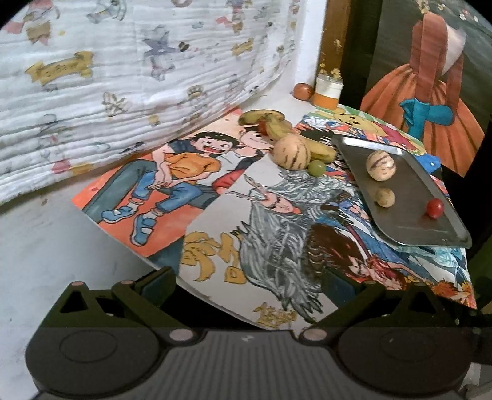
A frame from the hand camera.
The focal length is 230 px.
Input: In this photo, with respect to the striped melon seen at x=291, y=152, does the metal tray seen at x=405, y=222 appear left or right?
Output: right
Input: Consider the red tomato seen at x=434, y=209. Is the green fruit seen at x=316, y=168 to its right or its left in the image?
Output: left
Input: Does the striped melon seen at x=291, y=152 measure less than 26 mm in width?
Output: no
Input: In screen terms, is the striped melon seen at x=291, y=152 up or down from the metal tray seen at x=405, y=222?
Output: up
